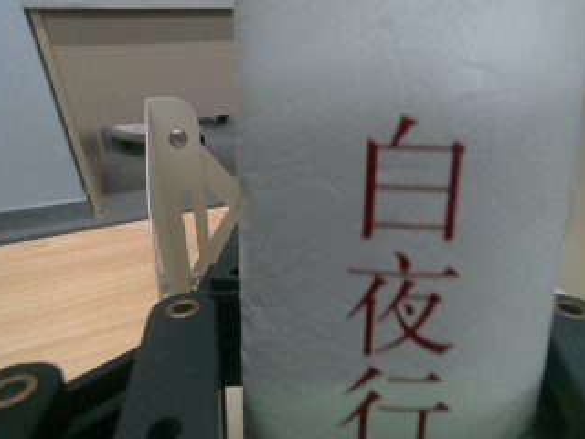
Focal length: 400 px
- Depth reading at point (8, 311)?
(A) 12 inches
(B) 18 inches
- A
- What's the depth to point (68, 81)?
(A) 418 inches
(B) 99 inches
(C) 48 inches
(D) 203 inches
- C
- Could you estimate how far point (17, 114) is from the camera?
(A) 48 inches
(B) 88 inches
- A
- Check whether the distance from the camera to point (42, 70) exceeds 29 inches.
(A) Yes
(B) No
- A
